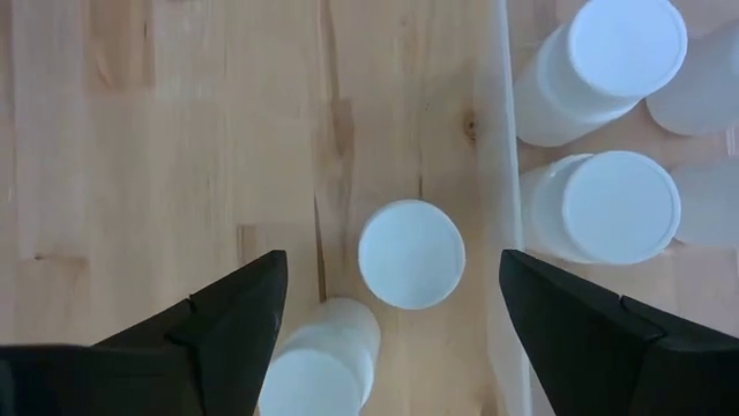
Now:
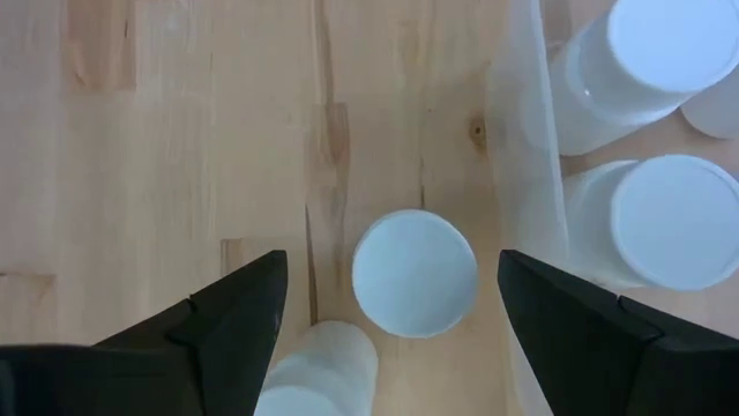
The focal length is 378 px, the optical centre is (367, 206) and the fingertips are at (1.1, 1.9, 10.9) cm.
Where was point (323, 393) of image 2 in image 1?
[334, 355]
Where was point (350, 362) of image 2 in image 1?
[355, 332]
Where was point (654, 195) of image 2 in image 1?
[601, 187]
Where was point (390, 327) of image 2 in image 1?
[391, 300]
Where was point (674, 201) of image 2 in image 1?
[618, 192]
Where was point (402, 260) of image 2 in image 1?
[401, 243]
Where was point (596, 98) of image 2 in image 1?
[561, 99]
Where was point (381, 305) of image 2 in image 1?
[384, 281]
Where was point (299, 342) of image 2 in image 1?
[311, 315]
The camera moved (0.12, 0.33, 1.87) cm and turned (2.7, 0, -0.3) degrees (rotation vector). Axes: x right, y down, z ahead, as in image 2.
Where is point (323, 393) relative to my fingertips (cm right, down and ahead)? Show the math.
In image 1: (334, 355)
Lens distortion: small
With the camera's turn undone = (334, 355) rotated by (-2.7, 0, 0.3) degrees = (332, 376)
Disparity in y = 376 - 393 = -17 px
Pixels from centre = 376 - 206 = 170 px
Depth = (focal length * move down - pixels from centre * move ahead) / disparity = (378 * 0.33 - 170 * 1.87) / (-17) = (124.74 - 317.9) / (-17) = -193.16 / (-17) = 11.4 cm
Right of the camera = (x - centre x) * depth / focal length = (323 - 367) * 11.4 / 378 = -1.3 cm
Down from the camera = (y - centre y) * depth / focal length = (393 - 206) * 11.4 / 378 = 5.6 cm
Offset = (right, down, depth) - fingertips = (-1.3, 5.6, 11.4) - (1.1, 1.9, 10.9) = (-2.4, 3.7, 0.5) cm
Between the fingers? no
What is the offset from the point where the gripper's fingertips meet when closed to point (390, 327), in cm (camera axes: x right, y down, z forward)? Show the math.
In image 1: (391, 300)
Lens distortion: small
With the camera's turn undone = (391, 300) rotated by (-2.7, 0, 0.3) degrees = (391, 319)
Disparity in y = 319 - 327 = -8 px, too small to triangulate
Estimated depth ~ 10.5 cm
Right of the camera = (x - centre x) * depth / focal length = (390 - 367) * 10.5 / 378 = 0.6 cm
Down from the camera = (y - centre y) * depth / focal length = (327 - 206) * 10.5 / 378 = 3.4 cm
Offset = (right, down, depth) - fingertips = (0.6, 3.4, 10.5) - (1.1, 1.9, 10.9) = (-0.5, 1.5, -0.4) cm
Between the fingers? maybe
